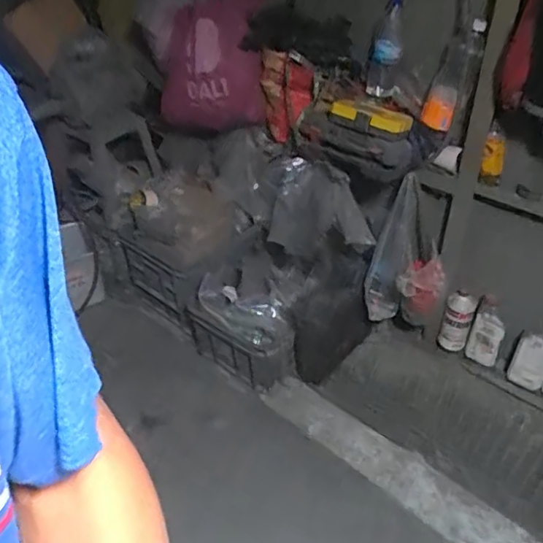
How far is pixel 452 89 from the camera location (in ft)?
4.625

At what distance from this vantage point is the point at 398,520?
128.5cm

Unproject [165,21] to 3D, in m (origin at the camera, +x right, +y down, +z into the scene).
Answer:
(-0.284, -0.669, 1.483)

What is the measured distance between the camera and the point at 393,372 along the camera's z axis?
1.720m

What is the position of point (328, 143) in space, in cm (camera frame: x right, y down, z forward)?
(13.8, -30.8, 133.3)

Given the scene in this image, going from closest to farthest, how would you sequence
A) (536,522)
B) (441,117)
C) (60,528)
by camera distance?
(60,528)
(441,117)
(536,522)

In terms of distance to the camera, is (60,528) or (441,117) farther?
(441,117)

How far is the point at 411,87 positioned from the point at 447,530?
1.035 metres

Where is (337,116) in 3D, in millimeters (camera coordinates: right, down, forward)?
(162, -381, 1362)

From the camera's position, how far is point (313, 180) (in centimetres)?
141.6

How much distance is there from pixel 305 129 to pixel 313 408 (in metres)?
0.741

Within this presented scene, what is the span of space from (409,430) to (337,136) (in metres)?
0.915

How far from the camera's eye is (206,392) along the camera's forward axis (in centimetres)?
159.1

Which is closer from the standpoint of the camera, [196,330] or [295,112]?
[295,112]

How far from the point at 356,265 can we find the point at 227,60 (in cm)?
66.3

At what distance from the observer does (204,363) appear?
1.655 metres

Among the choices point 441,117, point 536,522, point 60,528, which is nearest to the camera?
point 60,528

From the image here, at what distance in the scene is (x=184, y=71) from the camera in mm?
1492

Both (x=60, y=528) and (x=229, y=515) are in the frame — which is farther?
(x=229, y=515)

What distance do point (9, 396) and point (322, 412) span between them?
4.361ft

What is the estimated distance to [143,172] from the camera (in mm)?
1723

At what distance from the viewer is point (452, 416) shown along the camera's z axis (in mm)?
1613

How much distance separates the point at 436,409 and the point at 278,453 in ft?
1.670
